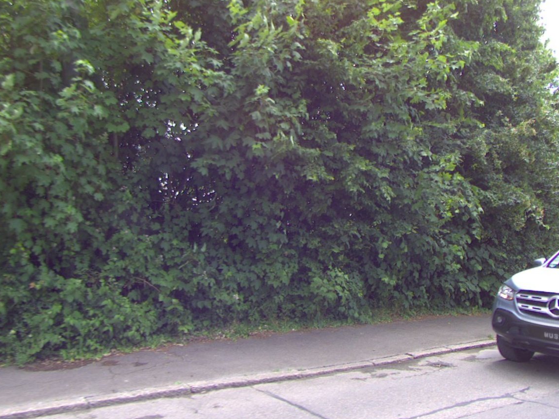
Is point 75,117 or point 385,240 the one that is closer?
point 75,117

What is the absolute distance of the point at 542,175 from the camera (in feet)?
39.8

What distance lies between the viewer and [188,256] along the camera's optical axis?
7.03m

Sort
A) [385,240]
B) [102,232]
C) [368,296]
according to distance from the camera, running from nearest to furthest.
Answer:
1. [102,232]
2. [385,240]
3. [368,296]

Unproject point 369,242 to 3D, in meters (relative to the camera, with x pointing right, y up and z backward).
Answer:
(1.67, -0.60, -9.26)

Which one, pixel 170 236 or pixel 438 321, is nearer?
pixel 170 236

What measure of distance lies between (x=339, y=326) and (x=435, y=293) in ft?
11.2

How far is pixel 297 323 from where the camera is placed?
8061mm

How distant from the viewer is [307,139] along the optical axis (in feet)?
25.0

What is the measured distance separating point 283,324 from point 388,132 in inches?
130

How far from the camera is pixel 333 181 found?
788 centimetres

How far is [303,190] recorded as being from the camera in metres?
7.81

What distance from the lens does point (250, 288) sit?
7750 millimetres

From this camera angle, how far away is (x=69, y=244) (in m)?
5.81

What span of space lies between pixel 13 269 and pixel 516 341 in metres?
6.82

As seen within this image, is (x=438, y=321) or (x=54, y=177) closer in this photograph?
(x=54, y=177)

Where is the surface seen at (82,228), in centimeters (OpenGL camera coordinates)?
(-262, -24, -622)

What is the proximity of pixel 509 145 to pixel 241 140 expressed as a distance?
6567 mm

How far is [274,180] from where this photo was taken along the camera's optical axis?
23.7 feet

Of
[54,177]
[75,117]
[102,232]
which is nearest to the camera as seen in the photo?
[54,177]

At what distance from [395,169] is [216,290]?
3.79 meters

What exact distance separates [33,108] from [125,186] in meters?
1.50

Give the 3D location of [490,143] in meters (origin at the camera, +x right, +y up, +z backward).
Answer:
(4.32, 1.30, -10.64)
